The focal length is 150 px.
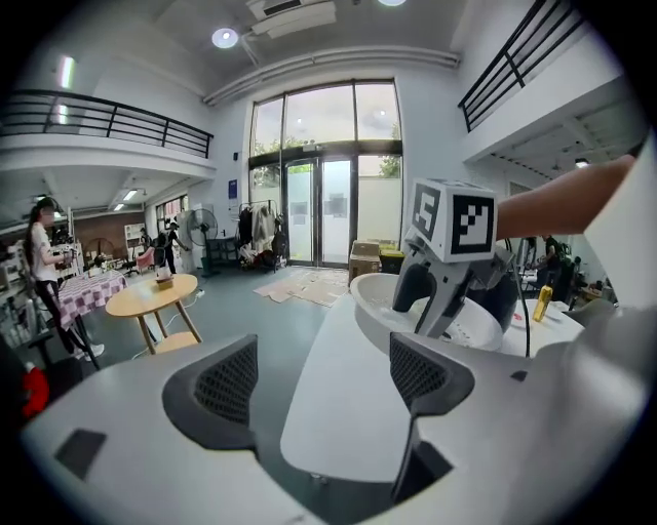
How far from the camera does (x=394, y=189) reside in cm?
335.7

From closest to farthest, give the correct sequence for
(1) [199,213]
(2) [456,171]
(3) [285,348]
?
1. (3) [285,348]
2. (2) [456,171]
3. (1) [199,213]

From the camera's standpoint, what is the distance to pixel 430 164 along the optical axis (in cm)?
277.0

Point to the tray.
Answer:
[375, 298]

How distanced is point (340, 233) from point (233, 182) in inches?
138.54

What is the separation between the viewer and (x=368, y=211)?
142.54 inches

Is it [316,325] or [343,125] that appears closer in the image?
[316,325]

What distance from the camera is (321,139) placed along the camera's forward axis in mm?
3465

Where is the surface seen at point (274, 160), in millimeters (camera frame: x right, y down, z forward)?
(-1516, -2789, 3830)

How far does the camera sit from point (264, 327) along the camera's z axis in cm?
170.2

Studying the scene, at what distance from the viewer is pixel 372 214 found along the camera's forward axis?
361.4 centimetres

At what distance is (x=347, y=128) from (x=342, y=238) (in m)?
2.854

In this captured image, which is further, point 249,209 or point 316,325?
point 249,209

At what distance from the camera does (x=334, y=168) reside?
358.5cm

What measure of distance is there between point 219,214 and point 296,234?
268.9cm

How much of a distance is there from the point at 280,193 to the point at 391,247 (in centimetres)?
324.4

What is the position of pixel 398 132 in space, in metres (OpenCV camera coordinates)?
(1.702, -3.090, 2.993)

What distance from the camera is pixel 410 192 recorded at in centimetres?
303.8
